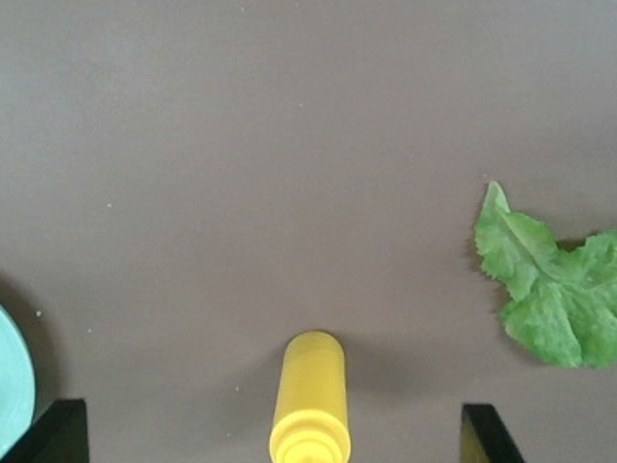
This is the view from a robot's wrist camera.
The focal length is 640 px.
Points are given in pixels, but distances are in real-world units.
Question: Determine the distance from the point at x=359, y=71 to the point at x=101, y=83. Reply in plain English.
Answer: They're about 7.6 inches apart.

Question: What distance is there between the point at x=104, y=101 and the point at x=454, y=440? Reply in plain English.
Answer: Straight line: 15.2 inches.

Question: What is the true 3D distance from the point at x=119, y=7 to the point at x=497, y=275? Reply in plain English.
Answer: Best guess: 13.7 inches.

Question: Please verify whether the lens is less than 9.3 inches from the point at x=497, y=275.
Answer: no

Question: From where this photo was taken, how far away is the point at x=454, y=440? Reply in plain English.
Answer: Approximately 20.8 inches.

